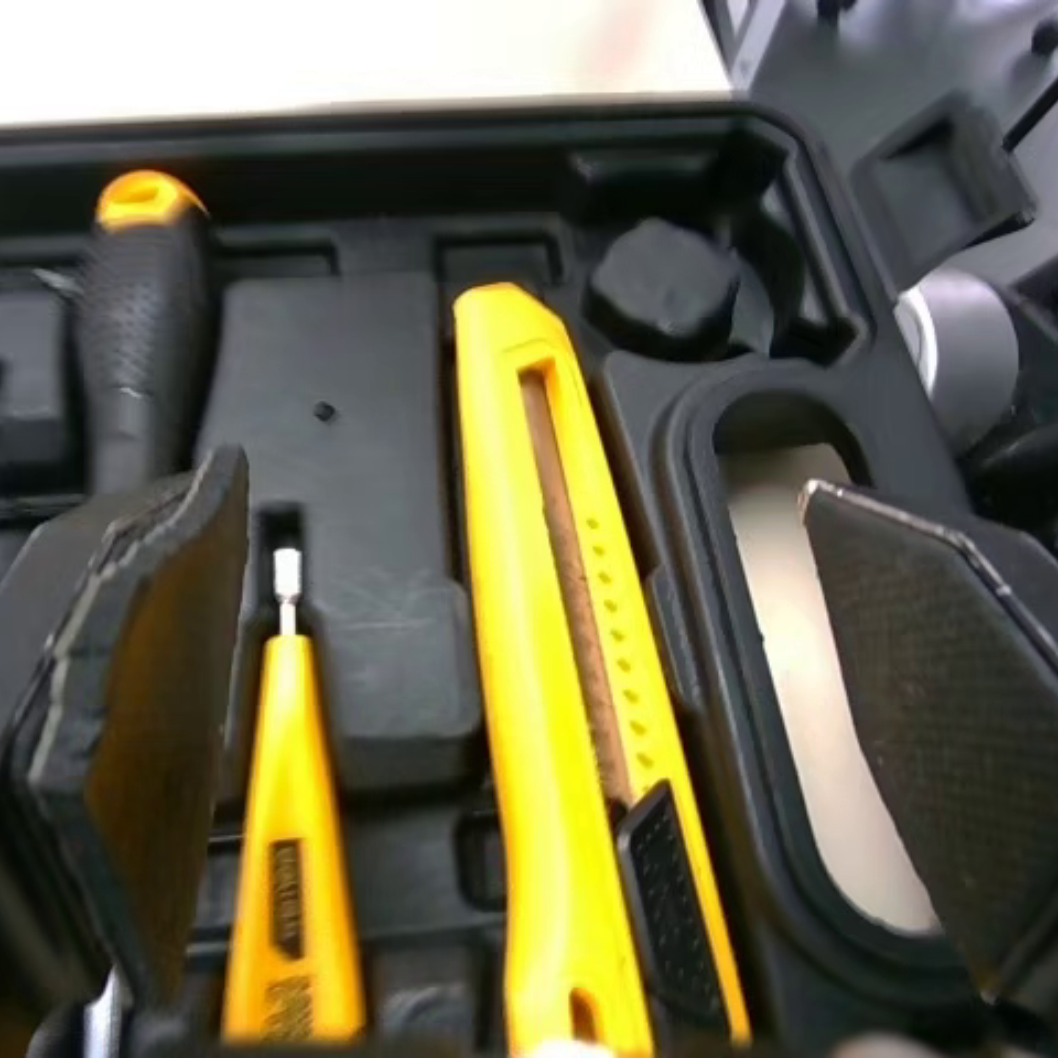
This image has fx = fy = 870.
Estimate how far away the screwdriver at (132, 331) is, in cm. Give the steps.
Actual size ≈ 2.4 cm
Endpoints: (76, 331), (214, 331)
Apparent size = 214 - 76 = 138 px
Depth = focal length * actual size / apparent size = 870 * 2.4 / 138 = 15.1 cm
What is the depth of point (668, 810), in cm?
12.0
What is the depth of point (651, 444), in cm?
14.7
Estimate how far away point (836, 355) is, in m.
0.160
